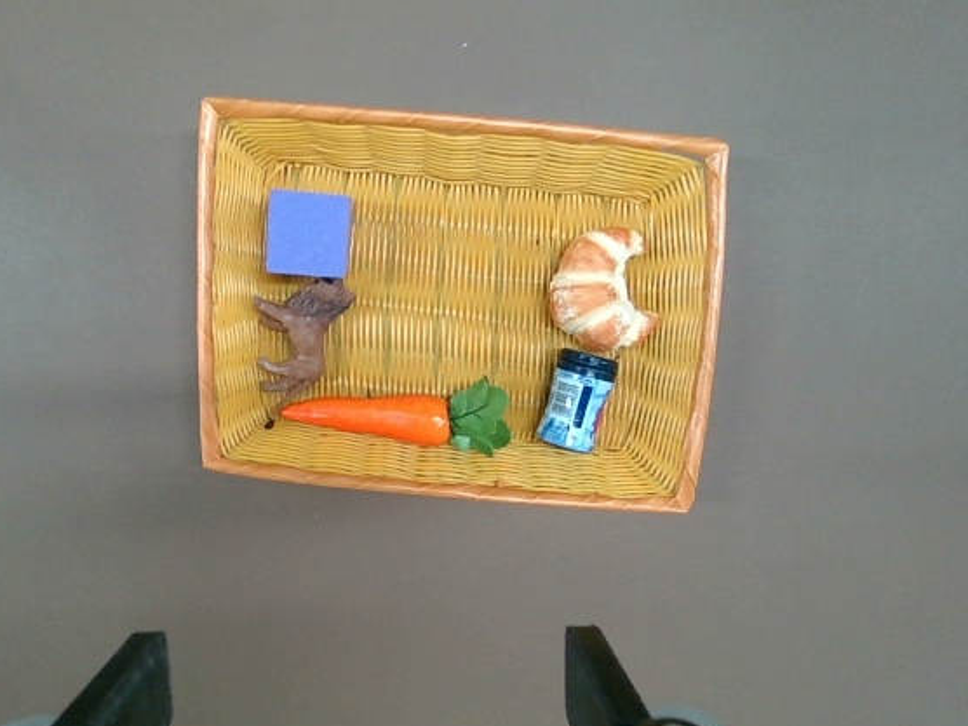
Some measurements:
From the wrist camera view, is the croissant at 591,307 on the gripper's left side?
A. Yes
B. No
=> B
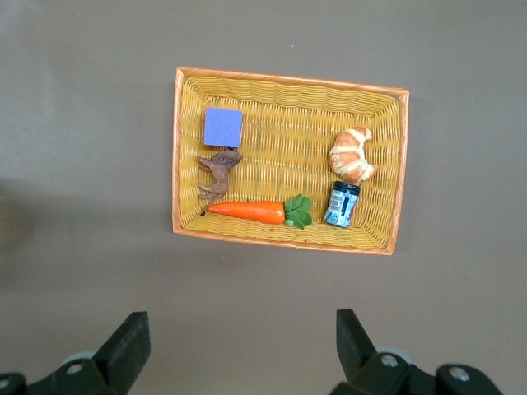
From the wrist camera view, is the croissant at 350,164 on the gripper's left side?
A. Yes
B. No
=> B
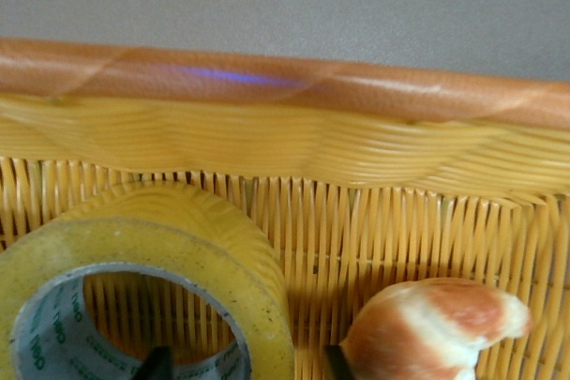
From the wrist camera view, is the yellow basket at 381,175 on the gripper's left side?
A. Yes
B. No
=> B
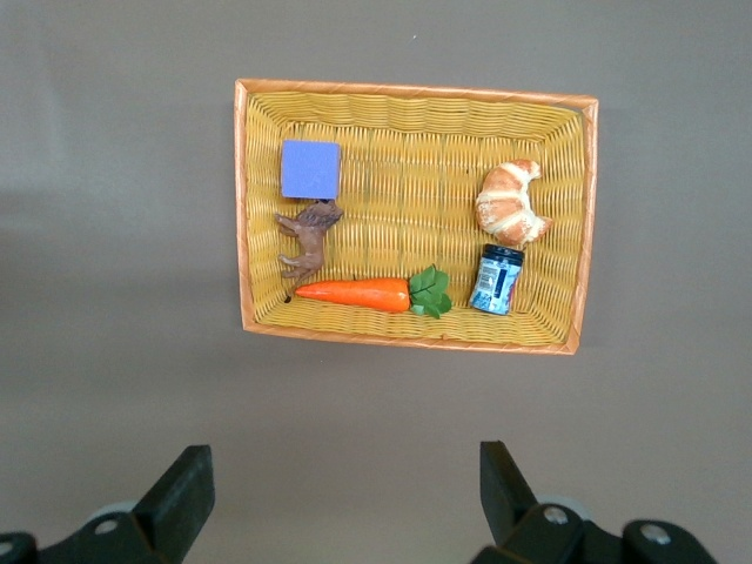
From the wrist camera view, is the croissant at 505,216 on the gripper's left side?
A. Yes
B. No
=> B
